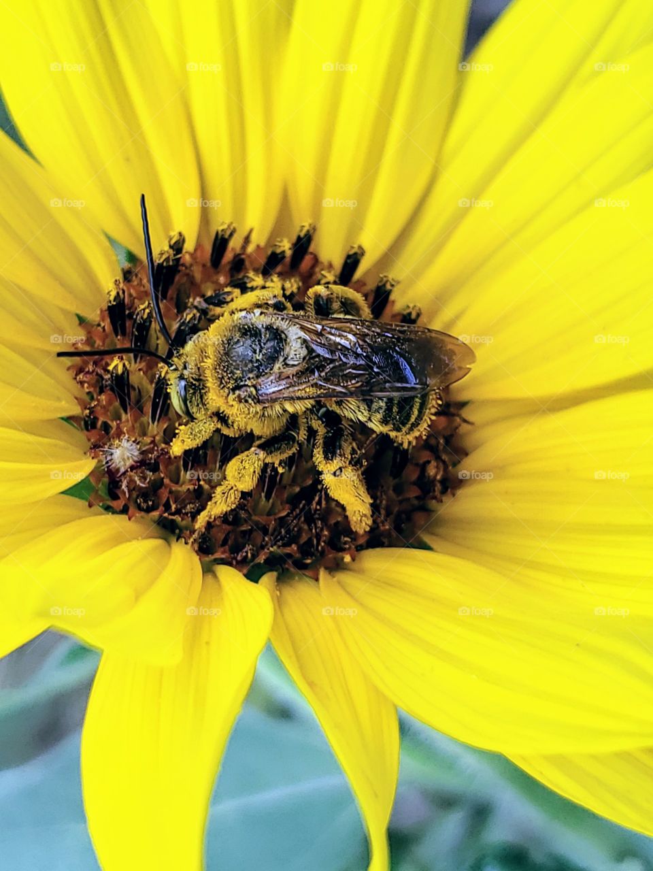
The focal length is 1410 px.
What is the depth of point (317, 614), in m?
0.076
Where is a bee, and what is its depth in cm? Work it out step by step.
Position in the image: (303, 385)
Opposite edges: (62, 354), (460, 378)
Span in pixels = sqrt((460 - 62)**2 + (378 - 354)**2) = 399 px
Real span ~ 2.1 cm
Depth = focal length * real span / span in pixels = 1410 * 2.1 / 399 = 7.4 cm
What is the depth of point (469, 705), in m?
0.067
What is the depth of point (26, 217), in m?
0.083
